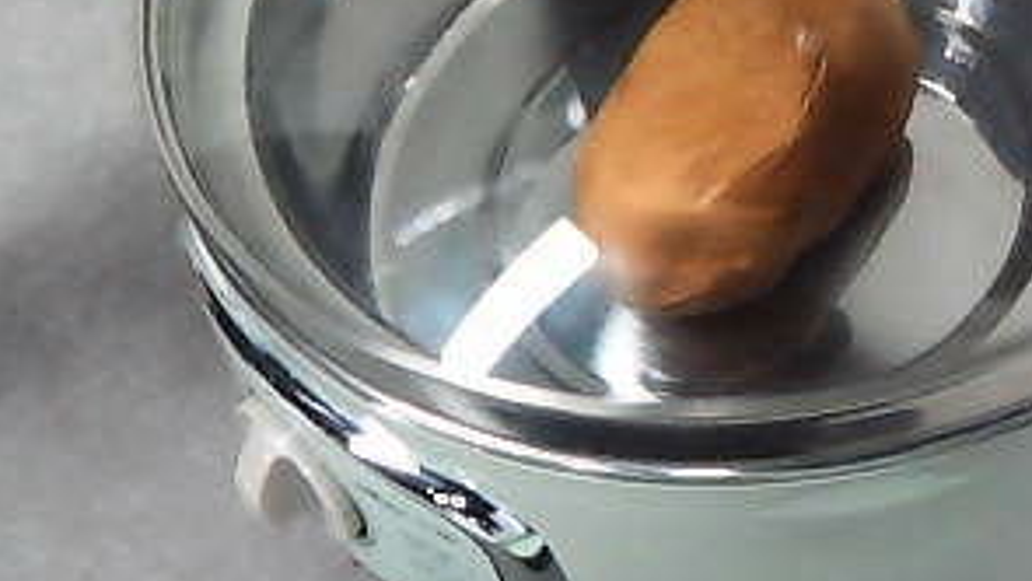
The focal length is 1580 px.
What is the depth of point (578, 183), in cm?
35.5
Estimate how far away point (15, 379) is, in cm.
48.7
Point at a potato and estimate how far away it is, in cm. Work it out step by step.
Position in the image: (753, 113)
Opposite edges: (651, 32), (839, 220)
Size in pixels = √((839 − 651)² + (220 − 32)²) = 266 px
Real size ≈ 5.9 cm
Distance from the camera = focal length × real size ÷ size in pixels = 1580 × 5.9 ÷ 266 = 35.0 cm
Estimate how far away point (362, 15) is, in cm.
40.5
